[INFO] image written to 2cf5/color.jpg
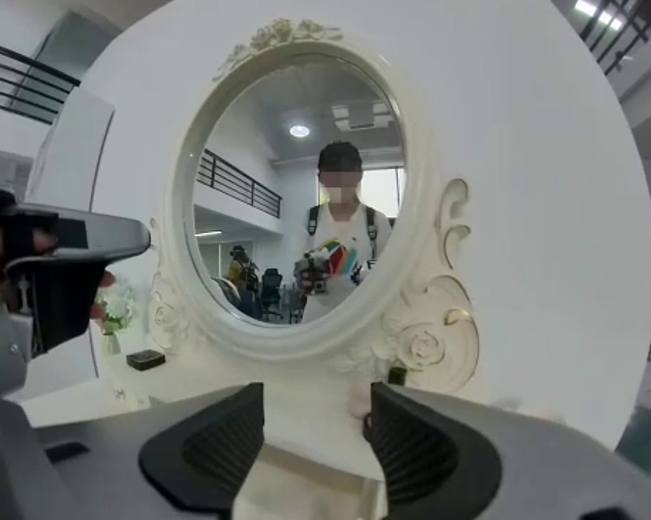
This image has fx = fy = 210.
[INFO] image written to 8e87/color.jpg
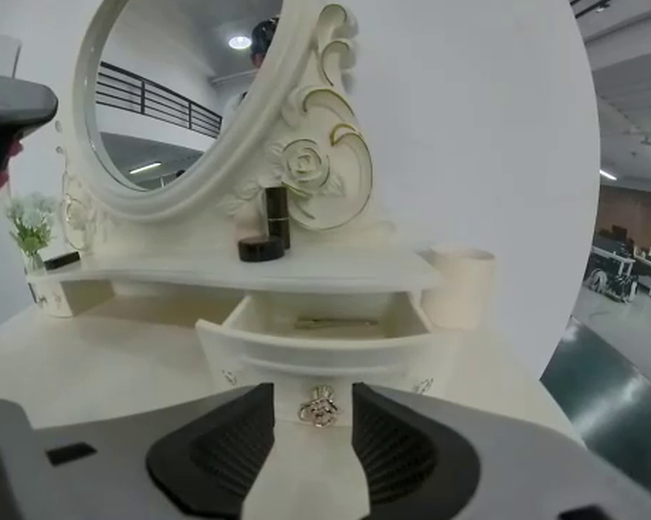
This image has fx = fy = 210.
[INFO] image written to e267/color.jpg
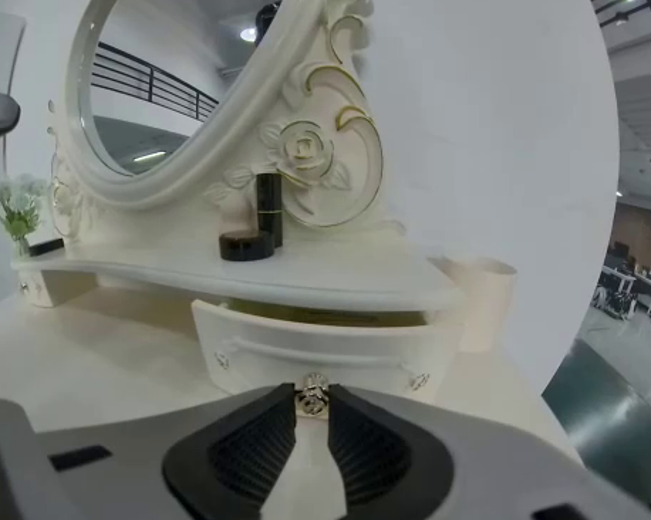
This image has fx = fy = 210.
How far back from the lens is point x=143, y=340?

18.7 centimetres

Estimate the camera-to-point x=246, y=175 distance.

23.7 centimetres

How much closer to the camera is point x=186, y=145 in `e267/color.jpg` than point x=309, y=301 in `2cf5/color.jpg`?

12.5 centimetres

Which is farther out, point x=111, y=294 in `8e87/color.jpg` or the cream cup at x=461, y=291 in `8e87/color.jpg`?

point x=111, y=294 in `8e87/color.jpg`

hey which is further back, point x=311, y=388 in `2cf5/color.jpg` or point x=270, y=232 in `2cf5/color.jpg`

point x=270, y=232 in `2cf5/color.jpg`

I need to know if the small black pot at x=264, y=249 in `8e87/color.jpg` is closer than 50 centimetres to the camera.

yes

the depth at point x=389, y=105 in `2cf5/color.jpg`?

32.3 centimetres

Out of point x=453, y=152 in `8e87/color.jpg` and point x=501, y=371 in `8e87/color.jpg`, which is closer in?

point x=501, y=371 in `8e87/color.jpg`

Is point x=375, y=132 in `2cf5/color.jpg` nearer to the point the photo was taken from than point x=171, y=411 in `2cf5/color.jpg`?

no

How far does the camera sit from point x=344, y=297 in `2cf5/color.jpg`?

31.9 centimetres

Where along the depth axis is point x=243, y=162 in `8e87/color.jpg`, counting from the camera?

26.3 centimetres

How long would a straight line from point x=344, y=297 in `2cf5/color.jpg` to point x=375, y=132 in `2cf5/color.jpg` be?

28.5 centimetres

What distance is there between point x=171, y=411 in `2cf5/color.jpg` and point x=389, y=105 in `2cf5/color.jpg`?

44.9 centimetres

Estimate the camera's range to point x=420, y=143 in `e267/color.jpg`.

24.0 centimetres

